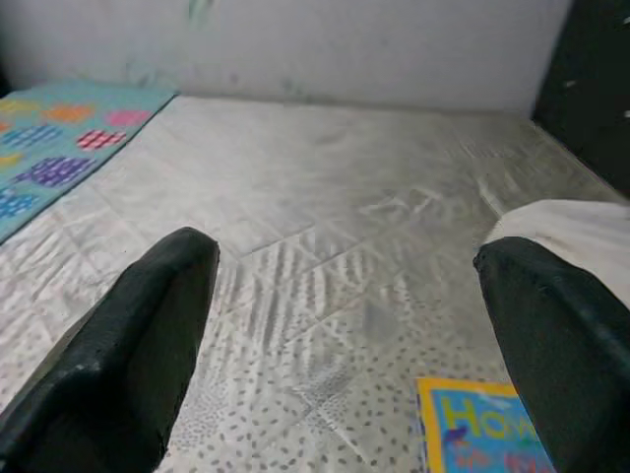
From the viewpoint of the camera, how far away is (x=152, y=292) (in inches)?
2.67

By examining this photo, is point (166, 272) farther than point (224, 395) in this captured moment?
No

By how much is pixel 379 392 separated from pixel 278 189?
53.0cm

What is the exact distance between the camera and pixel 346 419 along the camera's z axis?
0.48 metres

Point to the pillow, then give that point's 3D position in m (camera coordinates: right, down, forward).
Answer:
(562,232), at (0.378, -0.003, 0.613)

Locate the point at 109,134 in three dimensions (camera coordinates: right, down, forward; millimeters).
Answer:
(-568, -276, 1109)

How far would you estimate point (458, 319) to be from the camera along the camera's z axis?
24.52 inches

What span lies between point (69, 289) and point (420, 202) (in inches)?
27.59

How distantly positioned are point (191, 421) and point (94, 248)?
15.97 inches

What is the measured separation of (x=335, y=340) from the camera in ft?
1.89

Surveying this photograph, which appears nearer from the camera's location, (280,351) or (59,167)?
(280,351)

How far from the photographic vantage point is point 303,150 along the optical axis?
1095mm

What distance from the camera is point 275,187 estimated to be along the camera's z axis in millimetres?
922

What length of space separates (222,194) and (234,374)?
1.523ft

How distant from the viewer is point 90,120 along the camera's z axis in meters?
1.18

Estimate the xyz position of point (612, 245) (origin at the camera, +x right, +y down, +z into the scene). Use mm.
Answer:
(411, 16, 555)

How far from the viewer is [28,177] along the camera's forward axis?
902 millimetres

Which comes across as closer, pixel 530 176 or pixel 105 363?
pixel 105 363
